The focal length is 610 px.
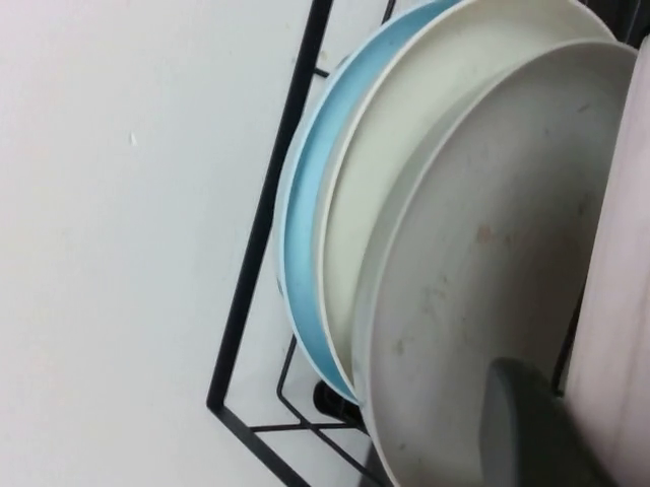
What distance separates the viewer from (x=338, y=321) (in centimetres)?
20.8

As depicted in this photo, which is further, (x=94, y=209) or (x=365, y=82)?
(x=94, y=209)

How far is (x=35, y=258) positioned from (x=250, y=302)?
0.134 m

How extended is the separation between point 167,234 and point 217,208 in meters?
0.034

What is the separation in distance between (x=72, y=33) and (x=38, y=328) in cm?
15.5

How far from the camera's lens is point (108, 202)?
1.094 ft

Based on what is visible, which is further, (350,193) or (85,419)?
(85,419)

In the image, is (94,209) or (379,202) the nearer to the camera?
(379,202)

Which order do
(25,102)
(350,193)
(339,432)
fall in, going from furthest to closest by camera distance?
(339,432) → (25,102) → (350,193)

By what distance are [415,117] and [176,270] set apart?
211mm

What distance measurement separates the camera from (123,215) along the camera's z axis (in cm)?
34.0

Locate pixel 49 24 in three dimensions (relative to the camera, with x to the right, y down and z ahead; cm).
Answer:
(-12.9, -10.8, 29.4)

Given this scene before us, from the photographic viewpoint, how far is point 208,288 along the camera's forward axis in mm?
385

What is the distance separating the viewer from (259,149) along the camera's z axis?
14.76 inches

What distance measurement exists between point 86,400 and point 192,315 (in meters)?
0.077

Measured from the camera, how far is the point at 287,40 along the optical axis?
0.365 metres

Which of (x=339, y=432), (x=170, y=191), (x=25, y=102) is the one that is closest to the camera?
(x=25, y=102)

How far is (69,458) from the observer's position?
0.368 m

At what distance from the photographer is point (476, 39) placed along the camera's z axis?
21.5cm

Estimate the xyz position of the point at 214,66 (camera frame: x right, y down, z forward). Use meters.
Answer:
(-0.059, -0.104, 0.344)

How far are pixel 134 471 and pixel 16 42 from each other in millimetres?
261

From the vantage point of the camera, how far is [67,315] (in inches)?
13.45

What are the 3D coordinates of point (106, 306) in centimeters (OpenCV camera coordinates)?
(-12.3, 3.1, 35.1)
